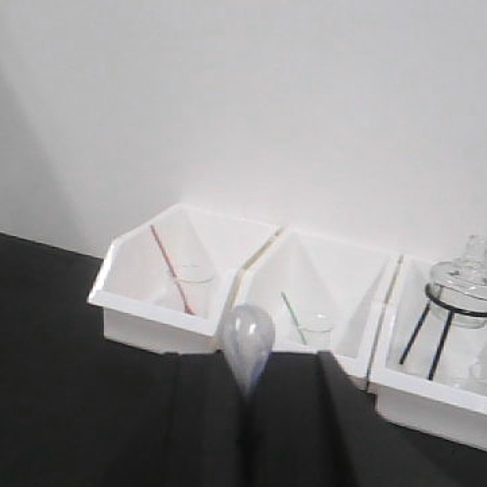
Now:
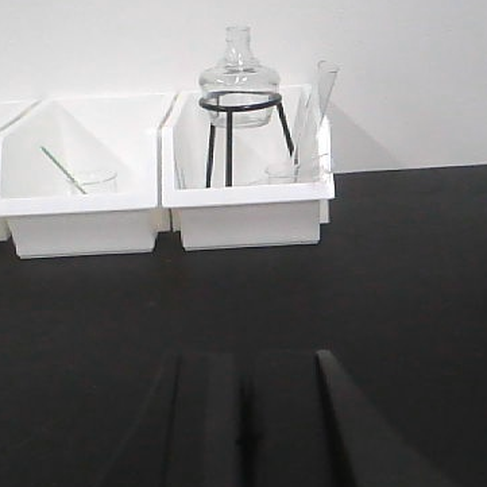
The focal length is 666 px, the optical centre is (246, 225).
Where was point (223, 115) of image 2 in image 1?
[444, 311]
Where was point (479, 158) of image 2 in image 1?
out of view
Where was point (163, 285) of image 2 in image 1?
hidden
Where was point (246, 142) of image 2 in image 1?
[457, 335]
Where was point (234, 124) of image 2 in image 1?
[452, 322]
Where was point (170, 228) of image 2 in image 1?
[366, 388]
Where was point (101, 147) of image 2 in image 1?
[320, 282]
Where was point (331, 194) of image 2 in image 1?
out of view
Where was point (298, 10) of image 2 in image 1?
out of view
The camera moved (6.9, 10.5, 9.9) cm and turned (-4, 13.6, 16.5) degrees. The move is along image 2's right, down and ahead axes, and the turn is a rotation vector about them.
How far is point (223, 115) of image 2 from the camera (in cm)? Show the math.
Match in image 1: (444, 311)
Lens distortion: small
Corrected for the turn = (444, 311) rotated by (4, -13.6, -16.5) degrees = (291, 227)
Shift in y = 227 - 115 = 112 px
Pixels from centre = 227 - 225 = 2 px
Depth = (focal length × move down - pixels from centre × move ahead) / shift = (666 × 10.5 - 2 × 9.9) / 112 = (6993 - 19.8) / 112 = 6973.2 / 112 = 62.3 cm
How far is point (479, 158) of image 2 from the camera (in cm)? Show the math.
Match in image 1: out of view, so can't triangulate
Depth by eye ≈ 81.5 cm
